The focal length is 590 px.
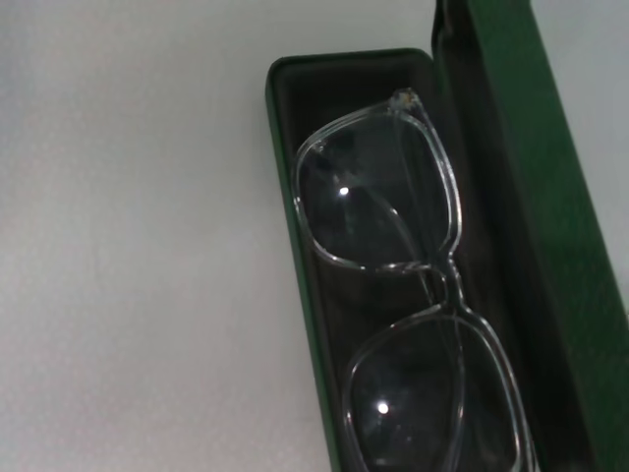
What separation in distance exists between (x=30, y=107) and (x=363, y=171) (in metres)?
0.122

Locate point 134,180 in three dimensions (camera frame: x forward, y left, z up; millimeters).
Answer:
(216, 68, 21)

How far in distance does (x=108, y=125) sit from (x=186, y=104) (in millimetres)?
29

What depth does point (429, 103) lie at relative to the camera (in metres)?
0.225

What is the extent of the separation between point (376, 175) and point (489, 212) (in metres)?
0.048

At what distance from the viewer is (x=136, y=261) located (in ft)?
0.684

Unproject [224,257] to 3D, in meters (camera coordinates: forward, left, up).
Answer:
(0.215, 0.035, -0.007)

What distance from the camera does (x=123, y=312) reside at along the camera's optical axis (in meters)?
0.203

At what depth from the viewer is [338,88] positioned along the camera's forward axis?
227mm

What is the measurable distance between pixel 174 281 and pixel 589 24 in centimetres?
21.3

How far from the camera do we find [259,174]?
225 mm

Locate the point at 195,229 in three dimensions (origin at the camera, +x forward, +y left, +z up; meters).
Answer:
(0.215, 0.046, 0.003)

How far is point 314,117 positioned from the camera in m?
0.225

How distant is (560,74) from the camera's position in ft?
0.845

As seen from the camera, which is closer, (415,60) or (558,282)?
(558,282)

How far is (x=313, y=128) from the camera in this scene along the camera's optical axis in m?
0.224

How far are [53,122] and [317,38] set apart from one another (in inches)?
4.21

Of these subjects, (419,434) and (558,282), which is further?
(419,434)

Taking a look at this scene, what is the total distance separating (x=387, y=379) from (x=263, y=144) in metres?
0.099

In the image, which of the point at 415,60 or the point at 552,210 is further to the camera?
the point at 415,60

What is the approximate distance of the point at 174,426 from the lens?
0.646 ft
